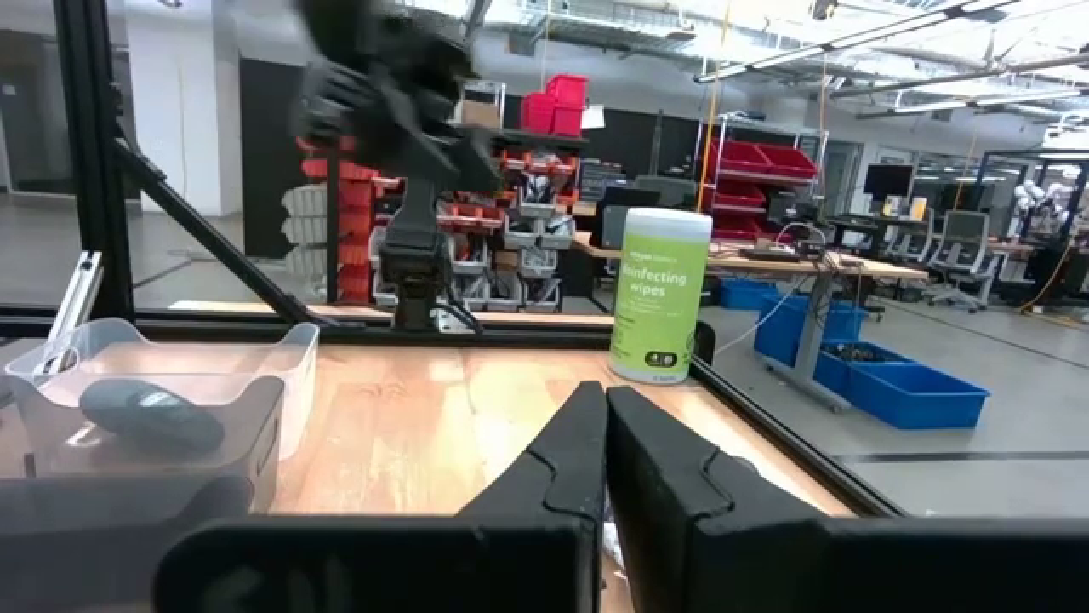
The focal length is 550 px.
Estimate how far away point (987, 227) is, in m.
4.534
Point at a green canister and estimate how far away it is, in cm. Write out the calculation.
Position in the image: (657, 319)
Edges: (648, 381), (669, 210)
Span in pixels = √((669 − 648)² + (381 − 210)²) = 172 px
Real span ≈ 21.1 cm
Distance = focal length × real span / span in pixels = 550 × 21.1 / 172 = 67.5 cm
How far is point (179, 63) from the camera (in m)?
3.882
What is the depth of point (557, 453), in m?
0.073
